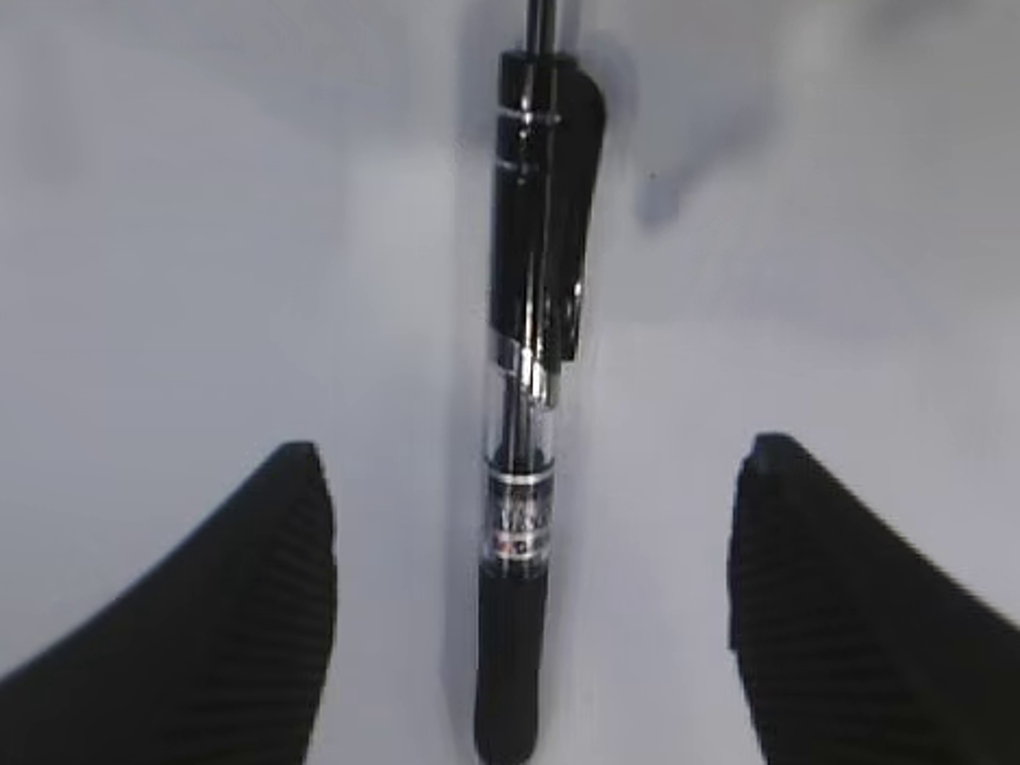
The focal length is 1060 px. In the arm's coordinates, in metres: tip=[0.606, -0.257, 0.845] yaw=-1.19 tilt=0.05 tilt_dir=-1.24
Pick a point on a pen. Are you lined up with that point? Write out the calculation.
Pen: at (533, 420)
Spot straight below the gripper: (506, 296)
Gap right in the image: about 0.004 m
Gap up in the image: about -0.021 m
Image right, in the arm's axes = (cos(yaw), sin(yaw)) = (cos(-1.19), sin(-1.19)) = (0.372, -0.928)
Image up, in the arm's axes = (-sin(yaw), cos(yaw)) = (0.928, 0.372)
Move = gap right * image right + gap up * image up = 0.004 * (0.372, -0.928) + (-0.021) * (0.928, 0.372) = (-0.018, -0.012) m
New position = tip + move = (0.606, -0.257) + (-0.018, -0.012) = (0.588, -0.269) m
Length of the move = sqrt((-0.018)^2 + (-0.012)^2) = 0.022 m
Lined up (within 0.02 m)? 0.022 >= 0.02, so no
